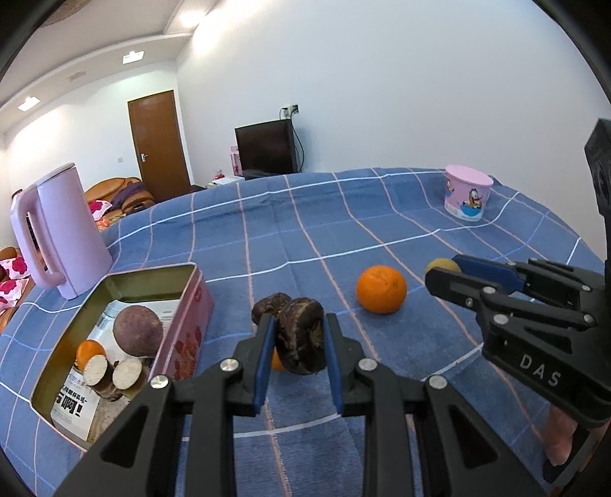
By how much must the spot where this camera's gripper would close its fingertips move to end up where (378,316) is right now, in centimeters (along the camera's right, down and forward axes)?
(7.3, 1.5, 6.9)

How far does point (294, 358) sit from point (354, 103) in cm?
143.7

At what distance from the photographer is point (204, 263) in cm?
30.6

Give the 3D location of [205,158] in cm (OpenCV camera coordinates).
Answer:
(-141.5, -156.0, 308.5)

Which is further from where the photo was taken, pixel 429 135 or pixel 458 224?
pixel 429 135

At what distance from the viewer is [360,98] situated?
106.8 centimetres

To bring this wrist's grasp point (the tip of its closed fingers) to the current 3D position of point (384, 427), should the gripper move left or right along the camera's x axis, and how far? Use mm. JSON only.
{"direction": "right", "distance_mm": 24}

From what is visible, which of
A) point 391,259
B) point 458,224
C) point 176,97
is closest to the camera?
point 391,259

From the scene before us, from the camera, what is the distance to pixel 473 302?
0.10 meters

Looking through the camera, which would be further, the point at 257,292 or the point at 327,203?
the point at 327,203

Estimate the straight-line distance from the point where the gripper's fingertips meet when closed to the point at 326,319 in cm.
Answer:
2.3

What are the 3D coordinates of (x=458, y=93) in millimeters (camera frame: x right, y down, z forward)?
(724, -759, 658)

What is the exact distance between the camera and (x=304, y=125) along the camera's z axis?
1484 millimetres

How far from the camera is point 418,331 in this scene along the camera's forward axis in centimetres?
17.8

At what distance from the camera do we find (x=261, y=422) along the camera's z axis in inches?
5.07

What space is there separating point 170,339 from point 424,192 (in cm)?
48.5

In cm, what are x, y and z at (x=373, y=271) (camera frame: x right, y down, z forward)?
(6.7, 0.9, 20.3)

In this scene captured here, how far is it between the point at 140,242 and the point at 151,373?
34.1cm

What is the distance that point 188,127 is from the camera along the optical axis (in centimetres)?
316.4

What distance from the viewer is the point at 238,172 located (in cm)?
224.0

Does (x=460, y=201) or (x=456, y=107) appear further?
(x=456, y=107)

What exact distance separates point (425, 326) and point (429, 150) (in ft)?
3.65

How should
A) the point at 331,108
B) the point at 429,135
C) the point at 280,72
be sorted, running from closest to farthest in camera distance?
1. the point at 429,135
2. the point at 331,108
3. the point at 280,72

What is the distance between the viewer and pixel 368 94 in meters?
1.01

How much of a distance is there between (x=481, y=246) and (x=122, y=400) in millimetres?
478

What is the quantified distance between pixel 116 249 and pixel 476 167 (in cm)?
132.5

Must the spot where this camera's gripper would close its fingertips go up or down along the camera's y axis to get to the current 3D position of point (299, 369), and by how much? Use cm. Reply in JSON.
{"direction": "down", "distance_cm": 2.1}
